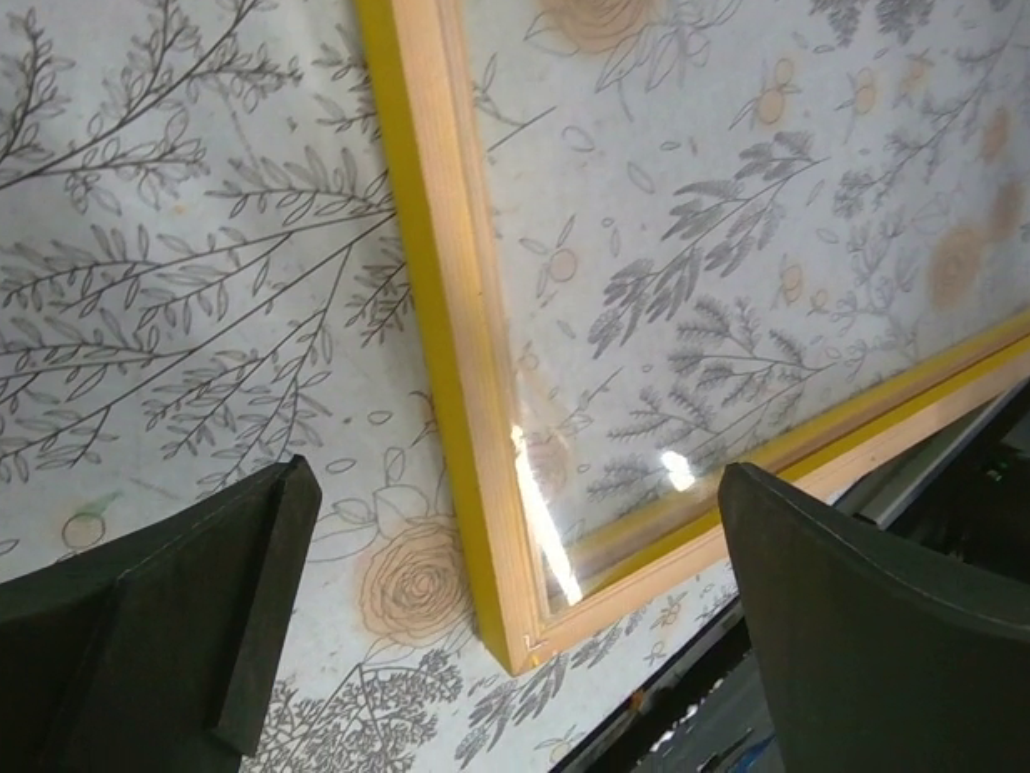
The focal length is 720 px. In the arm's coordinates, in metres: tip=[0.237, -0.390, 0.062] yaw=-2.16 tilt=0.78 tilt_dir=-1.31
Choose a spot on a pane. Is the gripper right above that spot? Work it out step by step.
Pane: pixel (815, 164)
Where the gripper would land: (416, 403)
Offset right in the image: about 0.147 m
Offset up in the image: about 0.059 m
Image right, in the arm's axes = (cos(yaw), sin(yaw)) = (cos(-2.16), sin(-2.16)) = (-0.556, -0.831)
Image up, in the arm's axes = (-sin(yaw), cos(yaw)) = (0.831, -0.556)
Move = offset right * image right + offset up * image up = 0.147 * (-0.556, -0.831) + 0.059 * (0.831, -0.556) = (-0.033, -0.155) m
Target = tip + move = (0.237, -0.390) + (-0.033, -0.155) = (0.204, -0.545) m
Distance to move = sqrt((-0.033)^2 + (-0.155)^2) = 0.158 m
Lined up (within 0.02 m)? 0.158 >= 0.02, so no
